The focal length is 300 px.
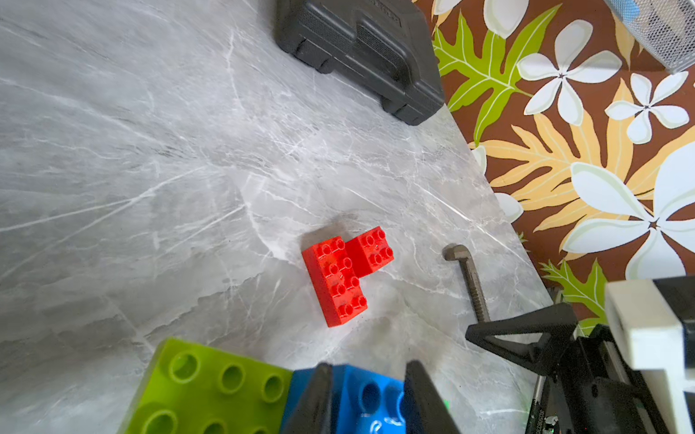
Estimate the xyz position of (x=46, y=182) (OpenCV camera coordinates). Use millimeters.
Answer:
(-166, -18, 180)

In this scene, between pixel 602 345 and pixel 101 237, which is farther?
pixel 602 345

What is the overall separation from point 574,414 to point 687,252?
46.0 cm

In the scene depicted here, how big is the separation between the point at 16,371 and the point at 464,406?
344mm

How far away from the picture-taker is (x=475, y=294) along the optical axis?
392mm

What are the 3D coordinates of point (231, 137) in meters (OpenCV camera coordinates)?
(-0.096, -0.062, 0.261)

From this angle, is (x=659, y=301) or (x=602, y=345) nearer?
(x=659, y=301)

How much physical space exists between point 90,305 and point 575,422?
30.8 centimetres

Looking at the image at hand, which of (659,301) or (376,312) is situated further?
(376,312)

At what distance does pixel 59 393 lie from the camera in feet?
0.514

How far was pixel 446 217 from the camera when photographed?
429 mm

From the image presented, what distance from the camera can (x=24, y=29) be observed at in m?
0.199

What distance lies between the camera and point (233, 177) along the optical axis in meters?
0.250

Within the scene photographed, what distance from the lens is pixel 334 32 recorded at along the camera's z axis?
312mm

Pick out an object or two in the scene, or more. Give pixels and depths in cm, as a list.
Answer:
- lime-green brick (208, 404): 10.7 cm
- bolt (471, 281): 39.7 cm

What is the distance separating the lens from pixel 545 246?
1.953 ft

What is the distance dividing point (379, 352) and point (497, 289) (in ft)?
0.853

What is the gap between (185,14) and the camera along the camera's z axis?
0.275 meters
